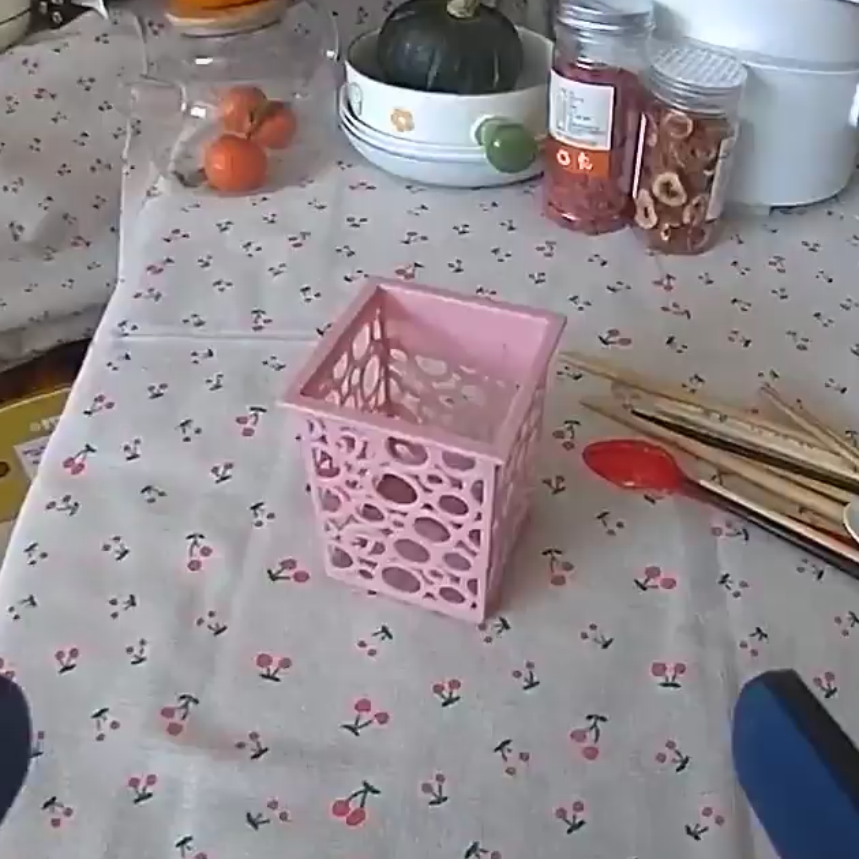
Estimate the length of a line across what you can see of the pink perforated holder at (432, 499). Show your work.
Actual size ≈ 11.7 cm
Opposite edges: (377, 592), (439, 291)
Size in the image = √((439 − 377)² + (592 − 291)²) = 307 px
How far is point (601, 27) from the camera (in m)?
0.412
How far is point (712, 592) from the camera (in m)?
0.322
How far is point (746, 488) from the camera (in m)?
0.360
